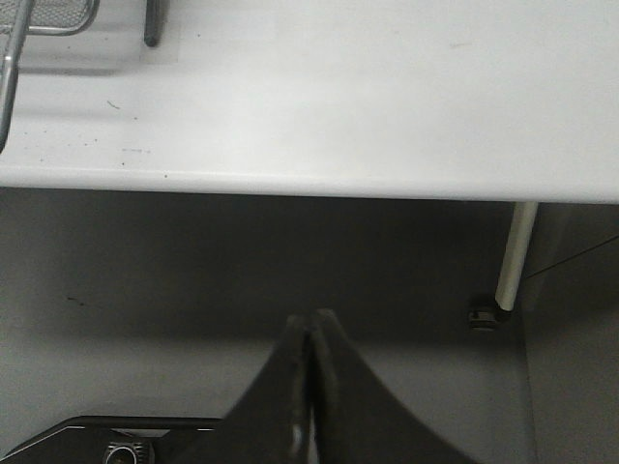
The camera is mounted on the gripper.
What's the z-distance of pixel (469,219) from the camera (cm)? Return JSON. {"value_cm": 113.2}
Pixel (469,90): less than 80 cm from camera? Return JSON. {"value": true}
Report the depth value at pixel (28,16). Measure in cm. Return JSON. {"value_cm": 24.5}
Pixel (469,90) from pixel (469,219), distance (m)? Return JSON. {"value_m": 0.808}
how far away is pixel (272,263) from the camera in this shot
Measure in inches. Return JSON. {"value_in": 44.1}
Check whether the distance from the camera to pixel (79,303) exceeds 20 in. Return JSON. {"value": true}
